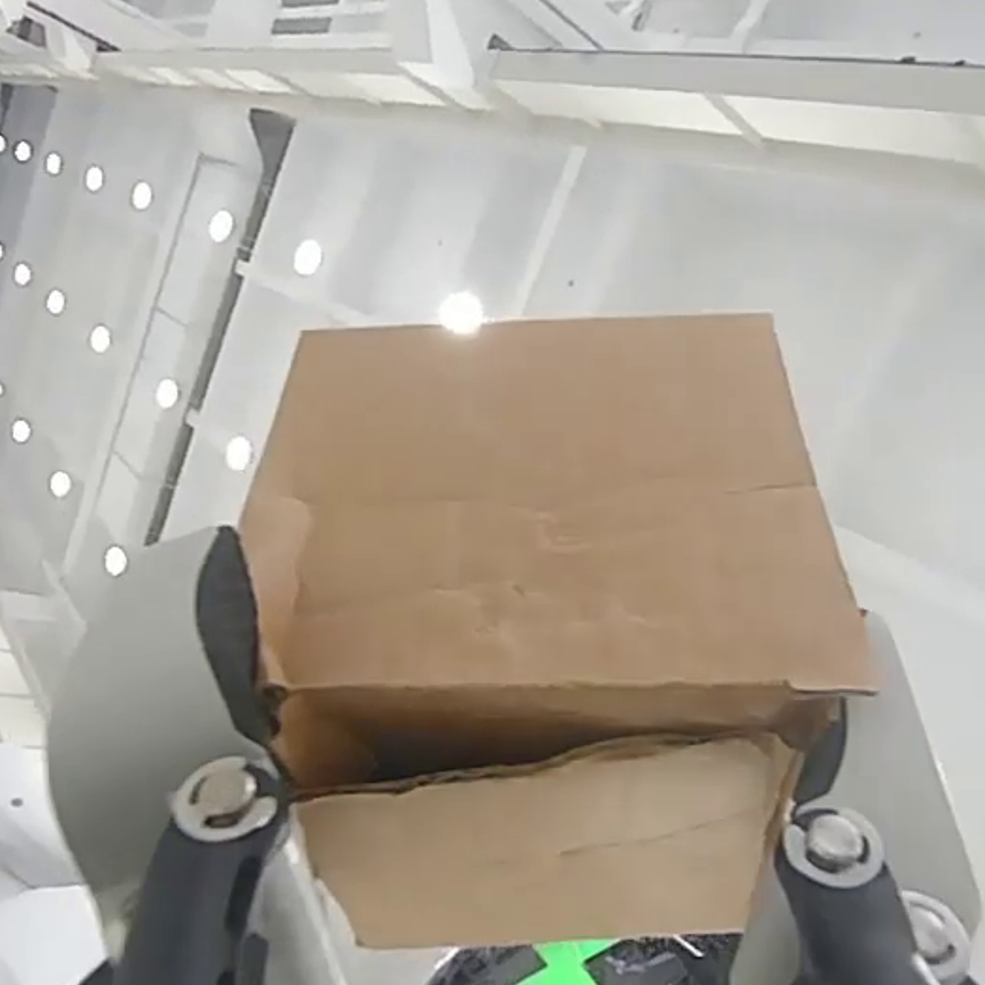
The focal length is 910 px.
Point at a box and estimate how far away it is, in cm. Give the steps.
Location: (567, 627)
Opposite edges: (262, 647), (857, 611)
Span in the image = √((857 - 262)² + (647 - 611)²) = 596 px
Physical span ≈ 7.3 cm
Distance = focal length · physical span / span in the image = 910 · 7.3 / 596 = 11.1 cm
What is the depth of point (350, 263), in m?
8.415
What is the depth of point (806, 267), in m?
5.880
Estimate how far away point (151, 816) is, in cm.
9.0
